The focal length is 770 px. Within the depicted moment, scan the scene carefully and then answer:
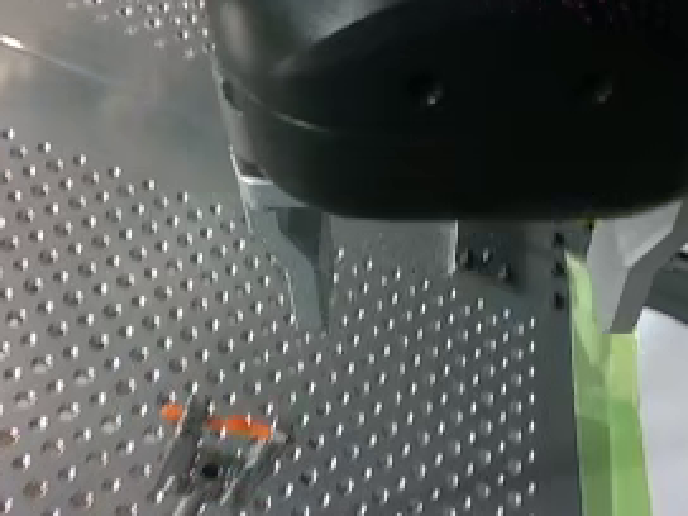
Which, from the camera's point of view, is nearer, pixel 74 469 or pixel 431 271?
pixel 74 469

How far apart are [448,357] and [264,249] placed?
0.430 feet

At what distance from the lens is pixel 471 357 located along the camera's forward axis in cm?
47.6

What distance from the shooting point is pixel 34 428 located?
37.2cm

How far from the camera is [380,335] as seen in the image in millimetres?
462

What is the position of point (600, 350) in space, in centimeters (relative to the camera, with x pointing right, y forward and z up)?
(17.7, 51.6, -6.4)

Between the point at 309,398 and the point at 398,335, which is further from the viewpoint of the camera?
the point at 398,335

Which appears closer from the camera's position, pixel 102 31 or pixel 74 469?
pixel 74 469

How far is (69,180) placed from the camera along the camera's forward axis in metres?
0.452

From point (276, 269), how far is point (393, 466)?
0.135m

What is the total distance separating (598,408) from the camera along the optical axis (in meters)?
0.487

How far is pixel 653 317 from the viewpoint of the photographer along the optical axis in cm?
54.3

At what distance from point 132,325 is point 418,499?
0.582 feet

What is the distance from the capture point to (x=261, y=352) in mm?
429

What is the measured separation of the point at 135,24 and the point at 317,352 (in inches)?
10.56

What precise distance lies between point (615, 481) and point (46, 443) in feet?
1.053

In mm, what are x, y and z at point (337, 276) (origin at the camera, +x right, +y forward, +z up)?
(-4, 476, -12)

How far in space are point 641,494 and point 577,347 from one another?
4.03 inches

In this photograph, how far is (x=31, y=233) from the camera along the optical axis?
1.391ft

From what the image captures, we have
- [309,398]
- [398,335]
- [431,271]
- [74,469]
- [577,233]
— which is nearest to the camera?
[74,469]

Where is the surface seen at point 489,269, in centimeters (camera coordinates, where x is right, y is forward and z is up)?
(10.0, 52.1, -0.8)

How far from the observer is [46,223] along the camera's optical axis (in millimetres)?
432

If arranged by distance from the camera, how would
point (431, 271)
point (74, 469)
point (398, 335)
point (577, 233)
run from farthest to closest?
point (577, 233) > point (431, 271) > point (398, 335) > point (74, 469)
